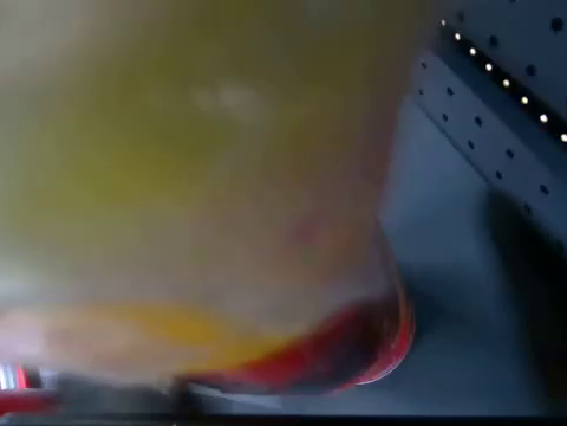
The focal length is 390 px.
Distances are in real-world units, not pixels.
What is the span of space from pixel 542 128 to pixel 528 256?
2.80 inches

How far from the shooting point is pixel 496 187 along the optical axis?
21.8 centimetres

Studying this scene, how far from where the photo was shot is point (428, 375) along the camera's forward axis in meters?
0.20

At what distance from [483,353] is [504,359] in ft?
0.04

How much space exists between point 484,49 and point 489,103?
0.03m

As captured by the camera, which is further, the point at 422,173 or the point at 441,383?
the point at 422,173

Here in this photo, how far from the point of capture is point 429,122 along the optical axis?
25.3 centimetres

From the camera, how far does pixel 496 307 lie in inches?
7.83

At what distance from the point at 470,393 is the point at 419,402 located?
0.03 m

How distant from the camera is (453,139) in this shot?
238 millimetres

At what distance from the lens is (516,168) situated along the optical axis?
0.20m

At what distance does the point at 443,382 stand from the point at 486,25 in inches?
7.44

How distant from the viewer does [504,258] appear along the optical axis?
207mm

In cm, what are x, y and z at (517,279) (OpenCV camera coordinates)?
(12.9, 3.7, 20.1)

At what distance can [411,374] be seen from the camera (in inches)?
7.74

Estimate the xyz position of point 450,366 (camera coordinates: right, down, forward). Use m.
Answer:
(0.088, 0.080, 0.194)

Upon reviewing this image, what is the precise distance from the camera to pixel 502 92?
0.643 ft

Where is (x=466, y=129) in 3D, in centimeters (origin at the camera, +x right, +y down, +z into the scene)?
(10.9, -5.0, 22.1)

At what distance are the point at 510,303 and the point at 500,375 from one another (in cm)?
3.8

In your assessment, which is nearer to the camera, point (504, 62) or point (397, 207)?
point (504, 62)
